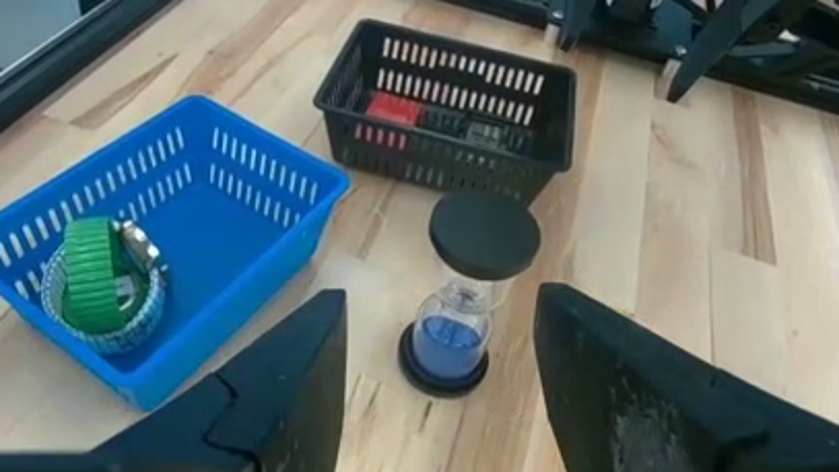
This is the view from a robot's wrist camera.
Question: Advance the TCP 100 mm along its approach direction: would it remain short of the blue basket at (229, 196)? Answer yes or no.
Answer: yes

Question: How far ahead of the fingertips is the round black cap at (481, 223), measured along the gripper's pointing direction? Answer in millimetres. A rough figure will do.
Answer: 160

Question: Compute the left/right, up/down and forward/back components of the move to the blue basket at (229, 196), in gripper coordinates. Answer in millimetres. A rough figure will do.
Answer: 105 to the left, 81 down, 277 forward

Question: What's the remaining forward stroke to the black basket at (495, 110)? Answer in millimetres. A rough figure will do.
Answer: 377

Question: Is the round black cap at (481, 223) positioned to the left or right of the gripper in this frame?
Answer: right

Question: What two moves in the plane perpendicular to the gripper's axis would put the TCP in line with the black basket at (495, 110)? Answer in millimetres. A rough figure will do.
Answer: 66 to the right, 50 down

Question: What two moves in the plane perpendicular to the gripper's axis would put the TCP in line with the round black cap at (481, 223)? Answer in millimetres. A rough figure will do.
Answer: 28 to the right, 50 down

